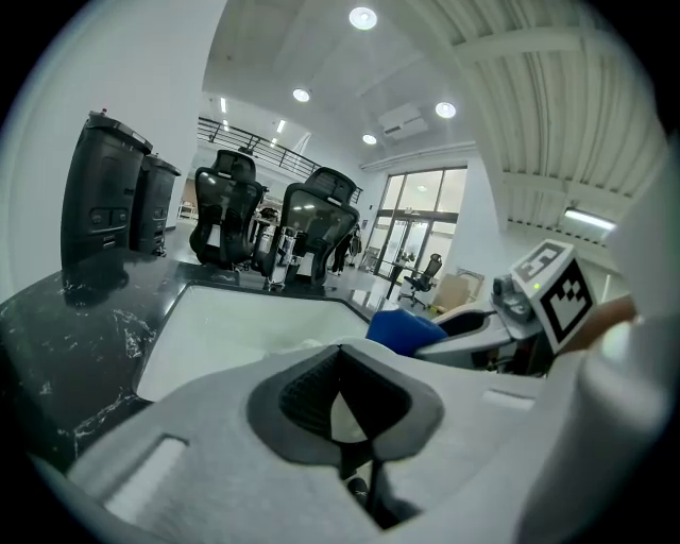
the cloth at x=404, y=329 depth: 15.5 cm
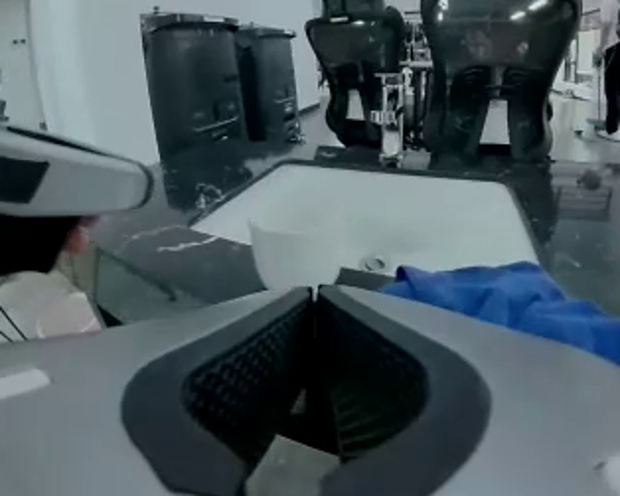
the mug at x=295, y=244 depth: 22.8 cm
